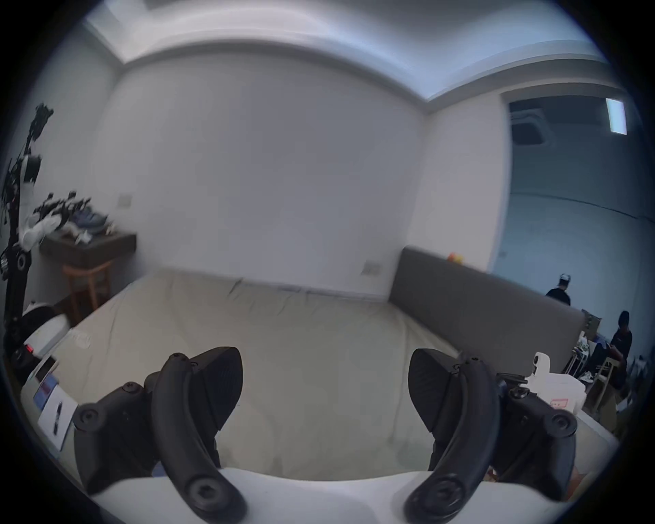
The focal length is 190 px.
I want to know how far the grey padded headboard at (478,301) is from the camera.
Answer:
Close to 84.3 cm.
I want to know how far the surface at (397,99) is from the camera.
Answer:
Close to 130.6 cm.
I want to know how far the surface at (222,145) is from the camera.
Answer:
Close to 107.6 cm.
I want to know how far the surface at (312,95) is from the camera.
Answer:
Close to 113.7 cm.
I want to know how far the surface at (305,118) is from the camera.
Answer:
Close to 118.6 cm.
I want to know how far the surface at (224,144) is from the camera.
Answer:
Close to 108.0 cm.
